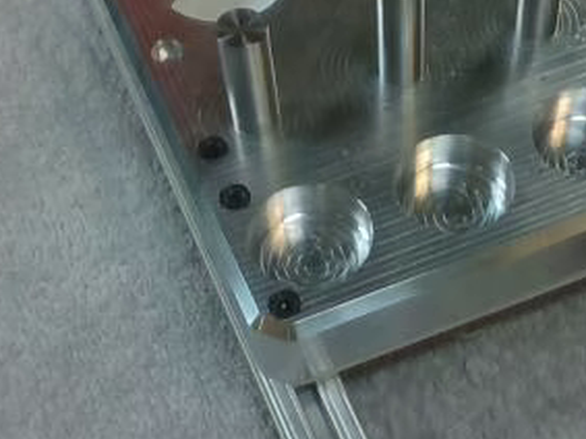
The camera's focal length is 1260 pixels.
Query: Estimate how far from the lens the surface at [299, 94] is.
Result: 42.7 centimeters
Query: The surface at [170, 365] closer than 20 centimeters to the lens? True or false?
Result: False
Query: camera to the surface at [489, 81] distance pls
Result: 42.6 centimeters
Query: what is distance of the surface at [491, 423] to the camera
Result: 41.2 centimeters
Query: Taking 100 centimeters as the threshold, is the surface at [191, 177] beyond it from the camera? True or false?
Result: False
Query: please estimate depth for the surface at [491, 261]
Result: 38.7 centimeters
